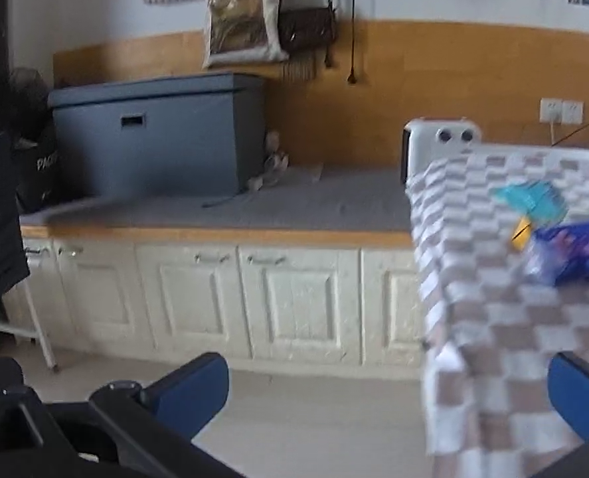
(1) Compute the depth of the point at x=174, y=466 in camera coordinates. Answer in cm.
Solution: 6.8
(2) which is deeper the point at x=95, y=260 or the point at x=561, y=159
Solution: point at x=95, y=260
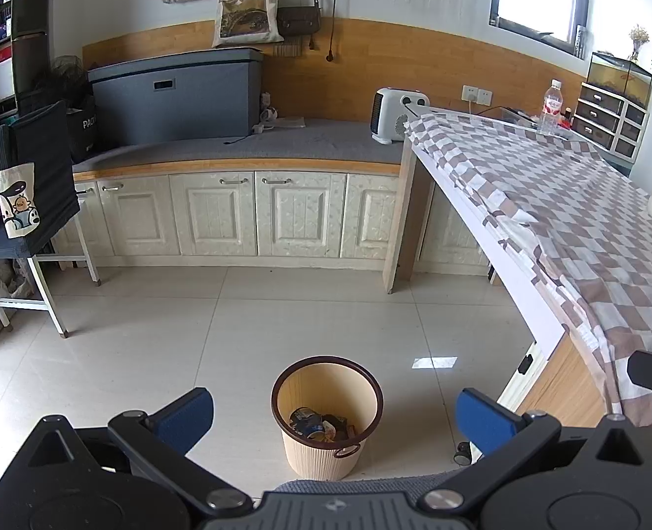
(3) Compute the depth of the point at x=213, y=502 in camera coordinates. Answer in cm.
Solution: 5.6
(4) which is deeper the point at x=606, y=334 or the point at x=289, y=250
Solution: point at x=289, y=250
